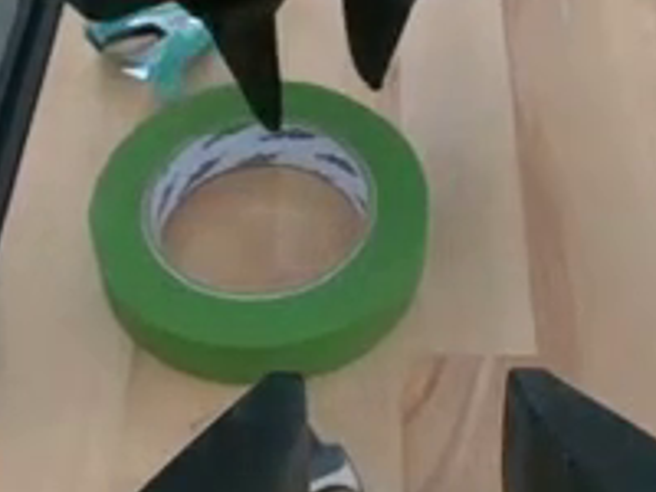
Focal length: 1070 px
farther item, the surface at (x=618, y=378) vs the surface at (x=647, y=457): the surface at (x=618, y=378)
measured depth of the surface at (x=283, y=136): 405 millimeters
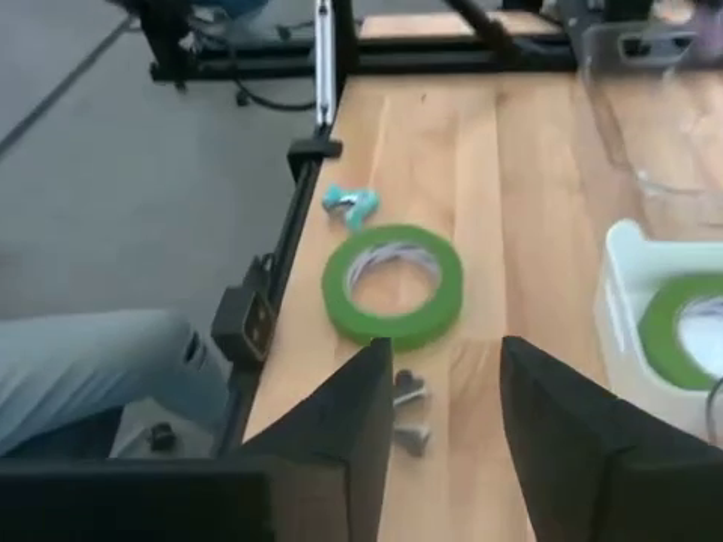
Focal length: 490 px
farther item, the surface at (x=134, y=106) vs the surface at (x=252, y=303): the surface at (x=134, y=106)
measured depth of the surface at (x=640, y=213): 450 millimeters
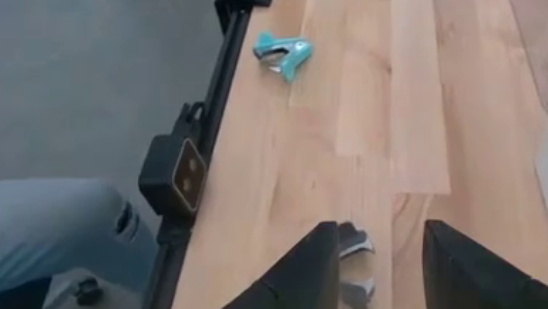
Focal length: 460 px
farther item, the surface at (x=93, y=124) vs the surface at (x=4, y=36): the surface at (x=4, y=36)
measured depth of the surface at (x=36, y=211): 678 millimeters
